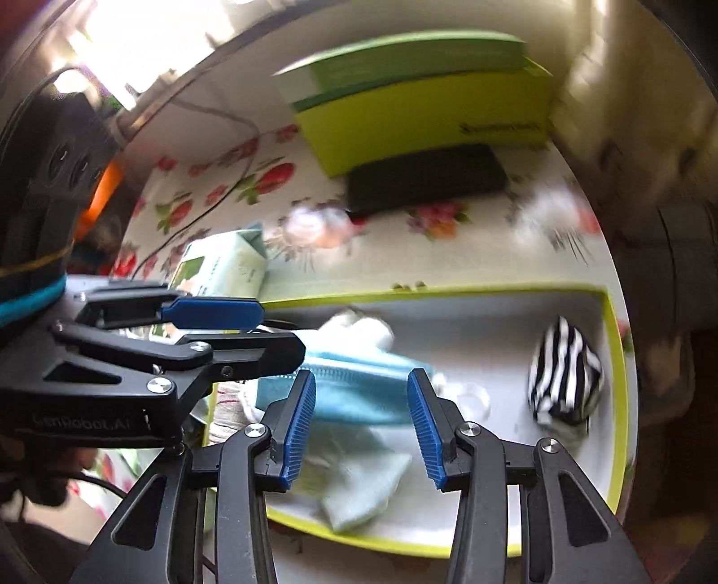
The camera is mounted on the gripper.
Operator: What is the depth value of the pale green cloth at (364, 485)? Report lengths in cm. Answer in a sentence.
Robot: The pale green cloth at (364, 485) appears at a camera distance of 12.6 centimeters.
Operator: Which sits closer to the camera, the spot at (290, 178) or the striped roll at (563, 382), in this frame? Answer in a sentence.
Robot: Comparing the spot at (290, 178) and the striped roll at (563, 382), the smaller distance from the camera belongs to the striped roll at (563, 382).
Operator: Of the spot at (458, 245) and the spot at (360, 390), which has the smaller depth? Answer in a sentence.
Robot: In this photo, of the spot at (458, 245) and the spot at (360, 390), the one closer to the camera is the spot at (360, 390).
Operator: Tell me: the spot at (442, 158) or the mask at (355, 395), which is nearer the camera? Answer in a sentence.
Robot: From the camera's viewpoint, the closer of the spot at (442, 158) and the mask at (355, 395) is the mask at (355, 395).
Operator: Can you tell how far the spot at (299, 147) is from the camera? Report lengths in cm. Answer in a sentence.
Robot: The depth of the spot at (299, 147) is 37.9 centimeters.
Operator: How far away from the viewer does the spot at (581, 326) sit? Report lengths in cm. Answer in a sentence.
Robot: Measured from the camera, the spot at (581, 326) is 13.5 centimeters away.
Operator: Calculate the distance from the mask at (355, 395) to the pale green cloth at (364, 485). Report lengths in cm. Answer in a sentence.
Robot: Between the mask at (355, 395) and the pale green cloth at (364, 485), the distance is 5.3 centimeters.
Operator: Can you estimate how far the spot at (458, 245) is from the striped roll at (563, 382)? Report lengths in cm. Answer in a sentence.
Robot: The direct distance between the striped roll at (563, 382) and the spot at (458, 245) works out to 13.4 centimeters.
